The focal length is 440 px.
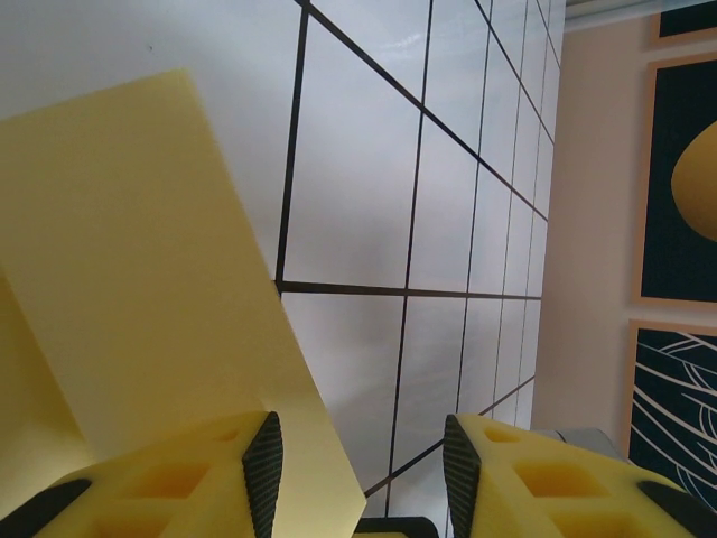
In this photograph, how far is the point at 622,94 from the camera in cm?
60.5

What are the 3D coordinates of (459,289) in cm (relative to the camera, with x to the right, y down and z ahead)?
(7.2, 1.3, 31.0)

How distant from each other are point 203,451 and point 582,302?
2.067 feet

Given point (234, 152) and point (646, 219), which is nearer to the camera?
point (234, 152)

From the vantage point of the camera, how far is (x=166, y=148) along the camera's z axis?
9.7 centimetres

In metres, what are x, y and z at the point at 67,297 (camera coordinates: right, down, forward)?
(-0.059, 0.005, 0.090)

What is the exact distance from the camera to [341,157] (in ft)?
0.592

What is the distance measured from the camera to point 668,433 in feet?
1.817

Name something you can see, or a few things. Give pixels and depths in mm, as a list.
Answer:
- paper (136, 280): 94 mm

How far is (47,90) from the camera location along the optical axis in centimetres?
9.1

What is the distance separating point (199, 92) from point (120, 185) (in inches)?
1.73

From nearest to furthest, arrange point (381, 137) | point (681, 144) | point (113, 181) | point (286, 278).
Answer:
point (113, 181) → point (286, 278) → point (381, 137) → point (681, 144)

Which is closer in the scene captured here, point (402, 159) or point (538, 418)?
point (402, 159)

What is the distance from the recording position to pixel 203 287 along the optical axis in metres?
0.101

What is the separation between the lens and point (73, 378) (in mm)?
91

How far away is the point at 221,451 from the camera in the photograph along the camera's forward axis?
0.074 m

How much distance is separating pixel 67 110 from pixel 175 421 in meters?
0.069

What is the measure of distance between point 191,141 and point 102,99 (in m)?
0.019
